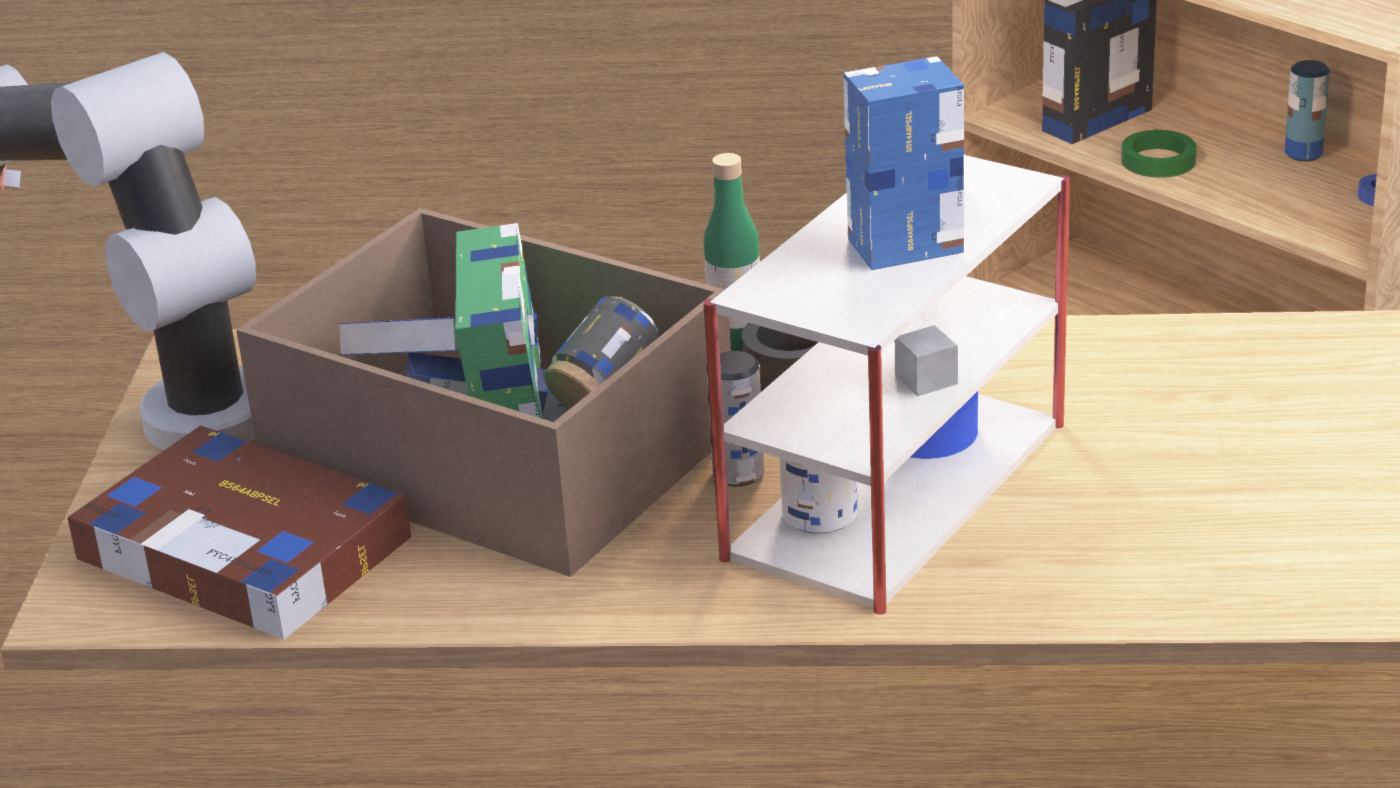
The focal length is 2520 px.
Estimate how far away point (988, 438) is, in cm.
260.0
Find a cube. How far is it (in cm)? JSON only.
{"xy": [926, 360], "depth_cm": 239.7}
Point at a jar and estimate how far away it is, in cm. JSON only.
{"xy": [599, 349], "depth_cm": 252.5}
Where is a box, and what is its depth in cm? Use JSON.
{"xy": [904, 162], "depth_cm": 229.6}
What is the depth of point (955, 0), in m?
3.605
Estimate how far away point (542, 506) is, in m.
2.422
